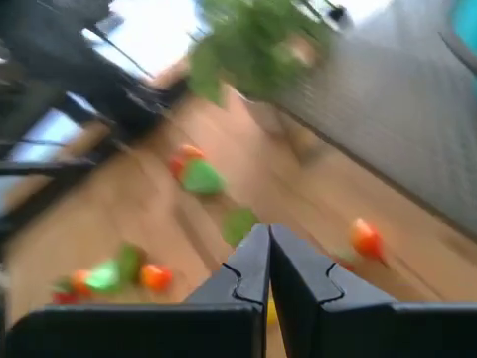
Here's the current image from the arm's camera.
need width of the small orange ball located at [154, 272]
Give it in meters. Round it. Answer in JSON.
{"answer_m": 0.04}

